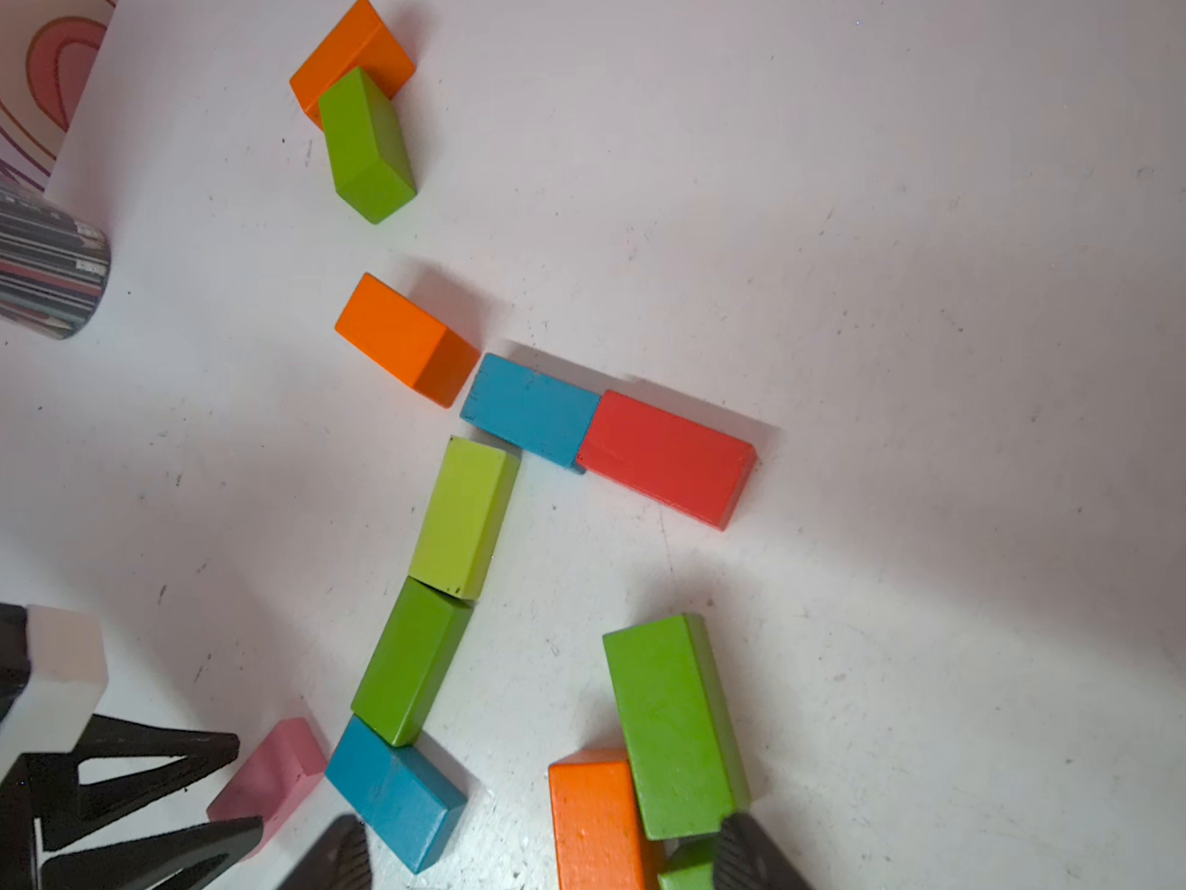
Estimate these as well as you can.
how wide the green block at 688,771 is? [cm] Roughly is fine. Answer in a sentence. To fit around the green block at 688,771, the fingers should spread 3 cm.
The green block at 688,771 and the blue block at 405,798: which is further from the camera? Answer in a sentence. In terms of distance to the camera, between the green block at 688,771 and the blue block at 405,798 the larger belongs to the blue block.
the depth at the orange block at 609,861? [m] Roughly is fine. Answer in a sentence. The distance from the camera to the orange block at 609,861 is 0.19 m.
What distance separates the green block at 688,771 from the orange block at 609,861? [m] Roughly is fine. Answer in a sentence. Going straight from the green block at 688,771 to the orange block at 609,861 covers 0.04 m.
